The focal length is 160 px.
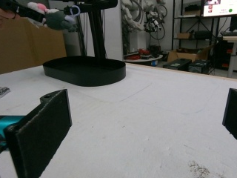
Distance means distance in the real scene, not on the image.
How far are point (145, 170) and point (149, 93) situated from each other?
7.42 inches

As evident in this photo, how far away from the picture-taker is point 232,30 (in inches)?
56.83

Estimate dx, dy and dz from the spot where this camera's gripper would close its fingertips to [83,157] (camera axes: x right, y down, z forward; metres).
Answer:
(-0.054, 0.070, 0.069)

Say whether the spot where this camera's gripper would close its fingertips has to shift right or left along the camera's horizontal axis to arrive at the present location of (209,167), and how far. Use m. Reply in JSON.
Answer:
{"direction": "right", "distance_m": 0.072}

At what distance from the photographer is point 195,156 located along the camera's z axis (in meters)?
0.17

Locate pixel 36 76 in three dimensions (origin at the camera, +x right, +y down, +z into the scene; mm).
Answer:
(-250, -40, 511)

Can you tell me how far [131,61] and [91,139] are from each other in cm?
300.2

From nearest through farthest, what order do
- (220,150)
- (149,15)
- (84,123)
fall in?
(220,150) < (84,123) < (149,15)

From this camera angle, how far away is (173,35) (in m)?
3.15

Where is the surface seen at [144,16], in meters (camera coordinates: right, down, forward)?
(0.487, -1.329, 2.927)

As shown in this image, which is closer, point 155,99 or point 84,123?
point 84,123

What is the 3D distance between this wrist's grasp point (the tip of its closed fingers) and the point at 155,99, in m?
0.20

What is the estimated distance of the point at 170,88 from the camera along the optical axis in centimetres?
34.1

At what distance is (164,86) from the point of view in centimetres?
35.5

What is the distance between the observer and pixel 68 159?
180mm

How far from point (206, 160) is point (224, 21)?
10.300 feet

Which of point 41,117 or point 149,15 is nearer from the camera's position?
point 41,117

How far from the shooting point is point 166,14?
3.12 meters

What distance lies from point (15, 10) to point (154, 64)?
285.4 centimetres

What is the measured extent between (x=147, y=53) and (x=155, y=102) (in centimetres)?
306.1

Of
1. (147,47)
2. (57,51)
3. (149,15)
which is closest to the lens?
(57,51)

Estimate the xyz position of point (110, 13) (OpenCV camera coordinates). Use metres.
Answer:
(-0.109, -1.097, 2.352)

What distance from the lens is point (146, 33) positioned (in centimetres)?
337.1

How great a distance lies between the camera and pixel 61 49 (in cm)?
209.8

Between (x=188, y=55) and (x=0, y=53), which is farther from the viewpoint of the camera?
(x=188, y=55)

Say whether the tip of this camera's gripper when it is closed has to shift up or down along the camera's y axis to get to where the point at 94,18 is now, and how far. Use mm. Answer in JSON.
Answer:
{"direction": "up", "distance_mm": 216}

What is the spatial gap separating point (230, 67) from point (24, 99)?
1808 millimetres
